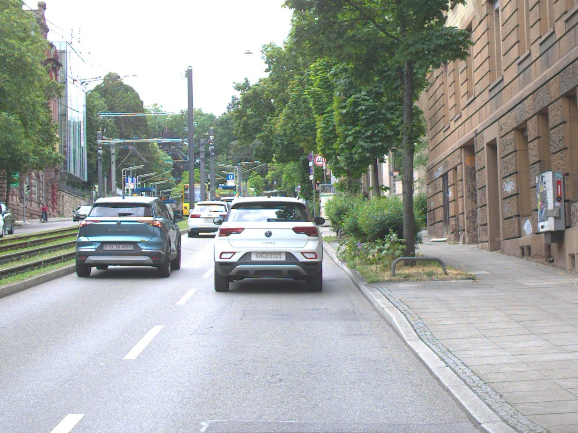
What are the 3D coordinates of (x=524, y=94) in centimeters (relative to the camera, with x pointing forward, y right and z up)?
(2642, 503, 259)

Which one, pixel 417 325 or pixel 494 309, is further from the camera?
pixel 494 309

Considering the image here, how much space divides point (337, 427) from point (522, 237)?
18696 mm

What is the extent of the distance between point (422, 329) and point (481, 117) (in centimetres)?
1960

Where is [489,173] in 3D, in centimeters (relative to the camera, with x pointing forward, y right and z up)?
(3041, 494, 104)

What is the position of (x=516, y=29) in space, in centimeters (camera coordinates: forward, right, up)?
(2707, 499, 407)

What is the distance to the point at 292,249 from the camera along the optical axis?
19049mm

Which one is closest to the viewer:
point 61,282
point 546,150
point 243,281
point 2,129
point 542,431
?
point 542,431

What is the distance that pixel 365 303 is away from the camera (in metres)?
18.0

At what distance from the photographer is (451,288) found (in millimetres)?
18541

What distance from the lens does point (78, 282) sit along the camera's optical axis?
2219cm

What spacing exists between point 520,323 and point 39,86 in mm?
54284

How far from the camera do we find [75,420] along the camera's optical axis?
336 inches

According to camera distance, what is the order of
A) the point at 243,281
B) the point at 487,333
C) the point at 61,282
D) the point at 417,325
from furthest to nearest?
the point at 61,282 → the point at 243,281 → the point at 417,325 → the point at 487,333

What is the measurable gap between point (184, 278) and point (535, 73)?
27.4 feet

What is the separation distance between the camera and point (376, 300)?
18.5 metres

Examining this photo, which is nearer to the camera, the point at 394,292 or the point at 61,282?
the point at 394,292

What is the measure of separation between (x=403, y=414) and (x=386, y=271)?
1235 cm

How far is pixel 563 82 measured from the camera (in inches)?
862

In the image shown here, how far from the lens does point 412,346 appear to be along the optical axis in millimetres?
12985

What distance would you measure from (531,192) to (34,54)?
43.9 m

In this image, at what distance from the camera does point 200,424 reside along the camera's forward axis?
8.47m

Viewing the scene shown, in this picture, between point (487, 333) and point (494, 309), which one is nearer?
point (487, 333)
